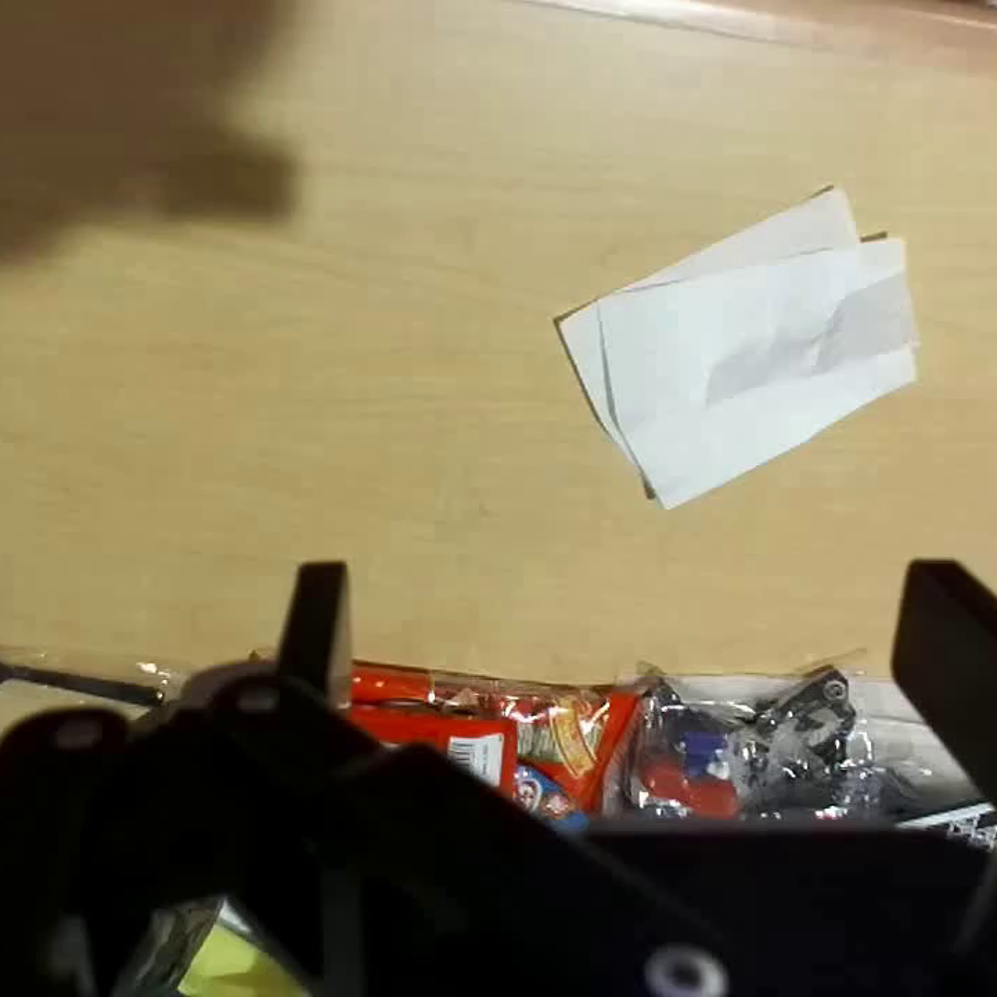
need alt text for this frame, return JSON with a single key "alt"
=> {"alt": "Wrist camera view of dark gripper jaws over a light wood-look surface with white paper-like pieces and shiny plastic packets"}
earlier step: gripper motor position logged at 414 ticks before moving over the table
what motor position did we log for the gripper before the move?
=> The gripper motor position was logged at 414 ticks.
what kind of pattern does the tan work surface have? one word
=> Woodgrain
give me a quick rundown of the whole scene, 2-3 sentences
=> A dark gripper's jaws reach in from the bottom of the frame over a light wood-look surface, with a couple of overlapping white paper-like pieces on the right. Along the lower part of the view there are shiny plastic packets, one mostly red and one clear with dark, blue and red contents. A blurry brown shape covers the top left corner.
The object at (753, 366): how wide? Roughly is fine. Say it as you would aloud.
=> One hundred sixty-nine millimetres
